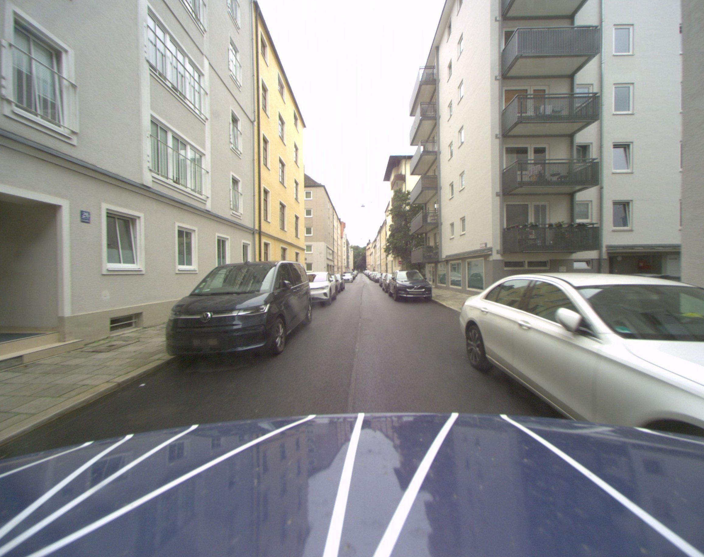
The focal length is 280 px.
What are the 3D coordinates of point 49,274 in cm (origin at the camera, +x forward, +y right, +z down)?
(555, -582, -8)

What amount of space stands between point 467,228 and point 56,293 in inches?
656

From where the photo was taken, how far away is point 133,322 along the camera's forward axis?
7408 mm

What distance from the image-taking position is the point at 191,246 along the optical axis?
9.70 metres

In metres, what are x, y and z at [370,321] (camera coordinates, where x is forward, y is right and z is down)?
(9.24, 0.63, 1.41)

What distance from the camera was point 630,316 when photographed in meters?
2.50

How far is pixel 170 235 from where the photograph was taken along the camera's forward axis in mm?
8579

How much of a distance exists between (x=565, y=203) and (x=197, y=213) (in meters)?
15.8

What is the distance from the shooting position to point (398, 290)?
14001mm

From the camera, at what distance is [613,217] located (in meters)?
14.4

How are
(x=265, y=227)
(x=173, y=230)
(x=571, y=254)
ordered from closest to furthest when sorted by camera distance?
(x=173, y=230) < (x=571, y=254) < (x=265, y=227)

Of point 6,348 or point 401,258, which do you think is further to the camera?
point 401,258

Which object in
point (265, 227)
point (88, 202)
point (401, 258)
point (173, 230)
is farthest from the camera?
point (401, 258)

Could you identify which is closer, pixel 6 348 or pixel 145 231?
pixel 6 348

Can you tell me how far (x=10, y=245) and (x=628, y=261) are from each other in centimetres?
2224

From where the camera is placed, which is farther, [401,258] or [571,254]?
[401,258]

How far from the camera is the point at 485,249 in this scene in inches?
540

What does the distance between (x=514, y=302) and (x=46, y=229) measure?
8.45 meters

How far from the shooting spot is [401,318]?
9.79 meters

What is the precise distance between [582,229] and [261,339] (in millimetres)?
13410

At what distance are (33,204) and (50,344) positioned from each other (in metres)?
2.55

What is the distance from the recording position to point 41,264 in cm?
556

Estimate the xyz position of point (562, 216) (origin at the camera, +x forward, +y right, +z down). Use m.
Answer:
(12.78, 10.01, -2.96)
